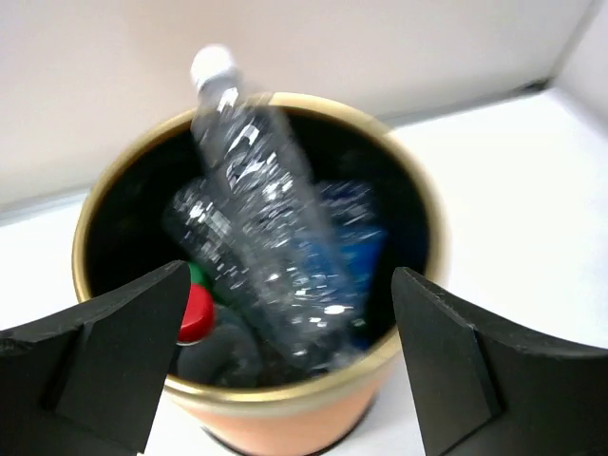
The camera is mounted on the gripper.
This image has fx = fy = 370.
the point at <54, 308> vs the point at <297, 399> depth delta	30.2 centimeters
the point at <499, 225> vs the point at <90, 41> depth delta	9.6 centimeters
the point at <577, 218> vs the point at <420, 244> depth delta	30.7 centimeters
